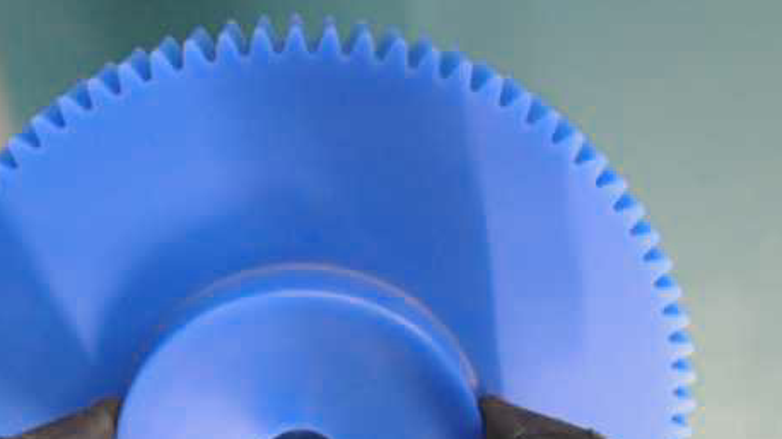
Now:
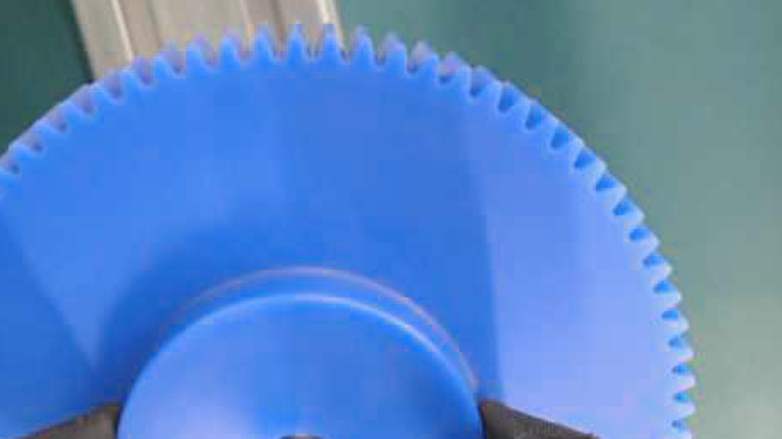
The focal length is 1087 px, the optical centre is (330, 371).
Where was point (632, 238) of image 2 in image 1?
moved
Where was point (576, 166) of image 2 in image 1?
moved
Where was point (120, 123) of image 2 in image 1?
moved
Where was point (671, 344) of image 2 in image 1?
moved
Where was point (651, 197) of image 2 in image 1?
out of view
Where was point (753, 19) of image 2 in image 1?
out of view
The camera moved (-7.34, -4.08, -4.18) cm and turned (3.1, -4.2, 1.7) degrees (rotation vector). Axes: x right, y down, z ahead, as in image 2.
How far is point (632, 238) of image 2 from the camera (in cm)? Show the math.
Same point in image 1: it moved, so can't triangulate
Estimated depth ≈ 16.1 cm
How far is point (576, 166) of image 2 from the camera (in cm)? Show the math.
Same point in image 1: it moved, so can't triangulate
Estimated depth ≈ 15.8 cm
